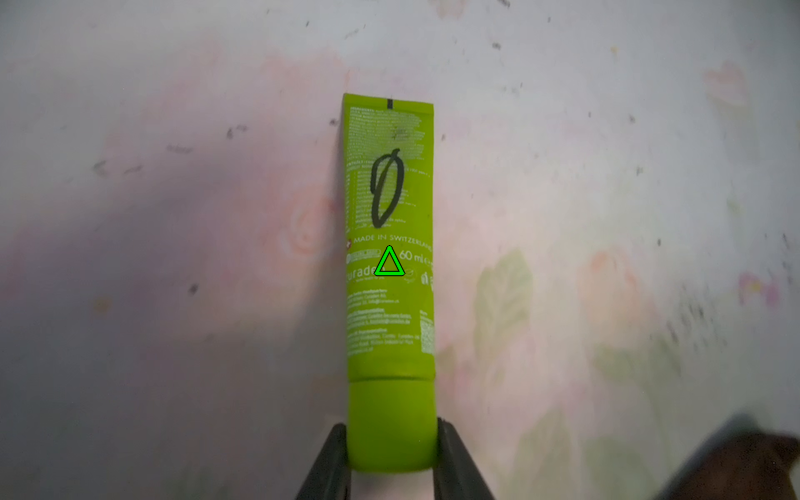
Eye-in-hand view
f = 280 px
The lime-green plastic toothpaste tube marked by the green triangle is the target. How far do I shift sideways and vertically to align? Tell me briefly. 1mm left and 45mm up.
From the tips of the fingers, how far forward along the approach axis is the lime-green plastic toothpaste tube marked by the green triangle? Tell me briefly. Roughly 25mm ahead of the tips.
